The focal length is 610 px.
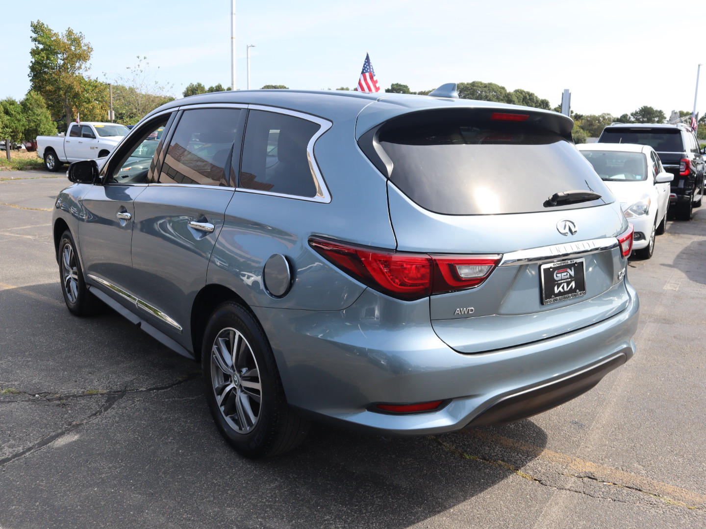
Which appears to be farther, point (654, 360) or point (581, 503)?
point (654, 360)

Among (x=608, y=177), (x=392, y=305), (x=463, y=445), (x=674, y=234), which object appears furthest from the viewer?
(x=674, y=234)

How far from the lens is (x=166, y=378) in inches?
161

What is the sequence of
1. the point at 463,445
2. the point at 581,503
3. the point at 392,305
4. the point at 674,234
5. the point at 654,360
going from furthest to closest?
the point at 674,234
the point at 654,360
the point at 463,445
the point at 581,503
the point at 392,305

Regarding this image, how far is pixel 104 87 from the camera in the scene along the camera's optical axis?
40844 mm

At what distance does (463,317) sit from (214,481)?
1434 mm

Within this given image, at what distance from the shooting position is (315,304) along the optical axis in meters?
2.46

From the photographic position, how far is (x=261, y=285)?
270cm

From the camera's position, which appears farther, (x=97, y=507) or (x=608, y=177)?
(x=608, y=177)

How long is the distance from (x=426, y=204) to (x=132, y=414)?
223cm

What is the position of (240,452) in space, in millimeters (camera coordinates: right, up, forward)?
(-561, -941, 3047)

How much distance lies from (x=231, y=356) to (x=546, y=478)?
166cm

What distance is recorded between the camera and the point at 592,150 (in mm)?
9797

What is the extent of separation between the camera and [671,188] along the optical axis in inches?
497

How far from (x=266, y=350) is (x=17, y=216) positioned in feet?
36.8

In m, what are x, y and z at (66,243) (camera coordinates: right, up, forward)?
(-2.50, 0.19, 5.34)

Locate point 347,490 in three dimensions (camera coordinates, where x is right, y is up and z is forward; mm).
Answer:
(-26, -1039, 2811)

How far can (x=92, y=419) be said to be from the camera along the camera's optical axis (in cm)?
347

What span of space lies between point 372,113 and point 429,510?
1746mm

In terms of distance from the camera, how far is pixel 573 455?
3191 millimetres

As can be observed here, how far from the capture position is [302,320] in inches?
99.0

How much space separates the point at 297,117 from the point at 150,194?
52.2 inches

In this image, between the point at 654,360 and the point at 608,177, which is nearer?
the point at 654,360
